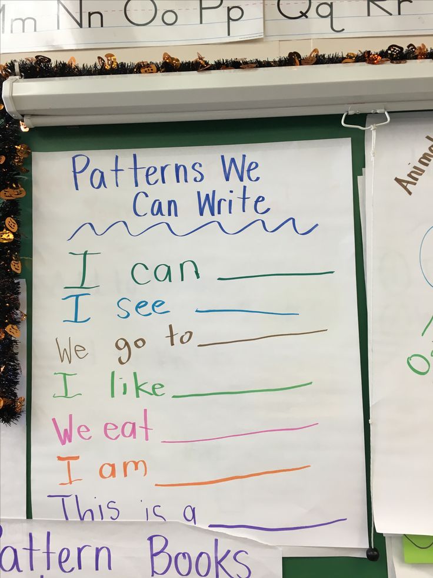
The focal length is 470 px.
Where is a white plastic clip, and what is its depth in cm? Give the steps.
Pixel: (365, 128)
Edges: (341, 121), (390, 118)
Size in pixels = sqrt((390 - 341)^2 + (121 - 118)^2) = 49 px
Real size: about 9.8 cm
Distance from the camera = focal length * real size / size in pixels = 470 * 9.8 / 49 = 94.0 cm
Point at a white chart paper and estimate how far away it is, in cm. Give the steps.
Pixel: (199, 339)
Edges: (164, 151), (237, 534)
Size in pixels = sqrt((237 - 164)^2 + (534 - 151)^2) = 390 px
Real size: about 80.7 cm
Distance from the camera = focal length * real size / size in pixels = 470 * 80.7 / 390 = 97.3 cm
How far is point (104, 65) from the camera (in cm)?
96.2
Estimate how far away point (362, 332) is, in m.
0.970
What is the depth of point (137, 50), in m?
1.012
